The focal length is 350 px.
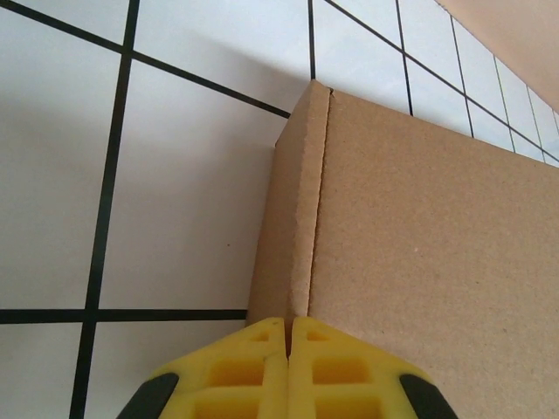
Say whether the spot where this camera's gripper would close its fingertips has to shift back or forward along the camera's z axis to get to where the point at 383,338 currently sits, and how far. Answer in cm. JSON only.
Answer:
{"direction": "forward", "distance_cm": 1.8}

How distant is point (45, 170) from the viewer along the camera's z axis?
0.362 ft

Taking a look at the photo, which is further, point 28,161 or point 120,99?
point 120,99

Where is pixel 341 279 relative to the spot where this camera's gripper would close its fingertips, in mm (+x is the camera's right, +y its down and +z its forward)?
(19, -13, 16)

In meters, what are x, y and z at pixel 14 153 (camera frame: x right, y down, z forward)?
(-0.082, -0.018, 0.106)

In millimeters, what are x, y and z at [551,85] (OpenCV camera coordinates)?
(412, -189, 515)

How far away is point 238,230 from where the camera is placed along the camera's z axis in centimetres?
14.8

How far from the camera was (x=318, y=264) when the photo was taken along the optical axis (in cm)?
10.7

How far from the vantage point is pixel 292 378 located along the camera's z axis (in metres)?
0.063

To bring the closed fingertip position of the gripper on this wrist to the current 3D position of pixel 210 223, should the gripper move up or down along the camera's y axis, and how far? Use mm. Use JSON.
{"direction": "up", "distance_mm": 29}

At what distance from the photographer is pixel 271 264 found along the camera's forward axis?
12.4 centimetres

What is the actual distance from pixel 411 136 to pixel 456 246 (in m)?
0.048

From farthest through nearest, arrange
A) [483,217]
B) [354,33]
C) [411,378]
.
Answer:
[354,33] → [483,217] → [411,378]

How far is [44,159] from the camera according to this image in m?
0.111

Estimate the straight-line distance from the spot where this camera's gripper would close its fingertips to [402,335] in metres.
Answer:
0.046

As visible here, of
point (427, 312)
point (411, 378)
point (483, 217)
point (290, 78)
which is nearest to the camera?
point (411, 378)

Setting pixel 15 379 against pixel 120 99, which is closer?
pixel 15 379

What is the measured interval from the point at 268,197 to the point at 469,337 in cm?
9.8

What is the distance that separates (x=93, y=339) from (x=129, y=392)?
2.1 centimetres

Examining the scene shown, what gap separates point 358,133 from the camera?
129 millimetres

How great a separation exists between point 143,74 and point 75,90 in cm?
2.7

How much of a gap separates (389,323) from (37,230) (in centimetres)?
11.6

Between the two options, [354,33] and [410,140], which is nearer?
[410,140]

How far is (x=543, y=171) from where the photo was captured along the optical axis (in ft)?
0.592

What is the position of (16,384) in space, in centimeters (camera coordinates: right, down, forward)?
(-7.2, 4.8, 9.5)

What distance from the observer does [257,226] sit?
0.154 m

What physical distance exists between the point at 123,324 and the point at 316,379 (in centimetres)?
7.3
